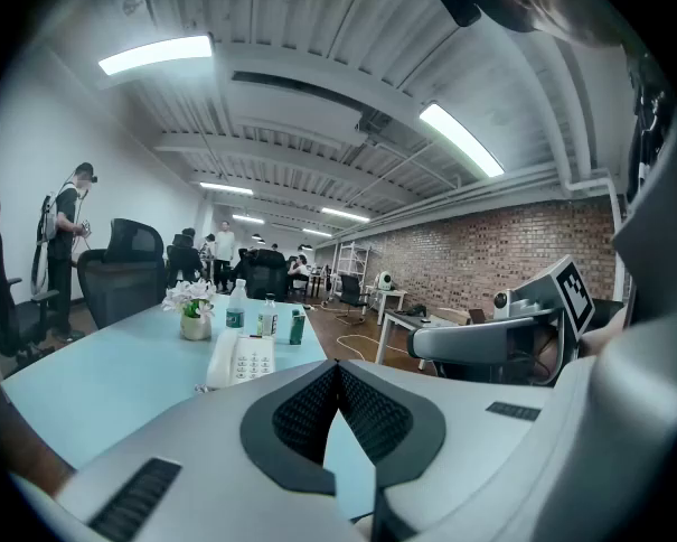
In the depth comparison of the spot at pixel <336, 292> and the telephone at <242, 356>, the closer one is the telephone at <242, 356>.
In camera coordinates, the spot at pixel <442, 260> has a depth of 9.6 feet.
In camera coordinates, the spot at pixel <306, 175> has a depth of 11.2 feet.
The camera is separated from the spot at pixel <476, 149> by 3.6 feet.
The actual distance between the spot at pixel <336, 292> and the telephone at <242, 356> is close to 16.0 feet.
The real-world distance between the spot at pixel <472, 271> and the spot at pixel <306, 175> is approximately 12.4 feet.
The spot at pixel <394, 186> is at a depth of 10.6 feet.
